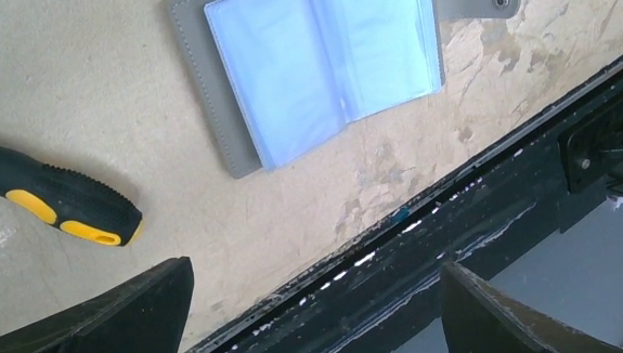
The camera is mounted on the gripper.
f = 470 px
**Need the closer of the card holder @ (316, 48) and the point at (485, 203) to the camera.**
The card holder @ (316, 48)

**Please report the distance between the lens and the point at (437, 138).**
34.5 centimeters

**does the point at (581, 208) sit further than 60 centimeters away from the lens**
No

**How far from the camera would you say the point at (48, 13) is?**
21.9 centimeters

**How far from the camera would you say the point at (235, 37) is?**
23.4 centimeters

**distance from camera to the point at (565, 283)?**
49.1 centimeters

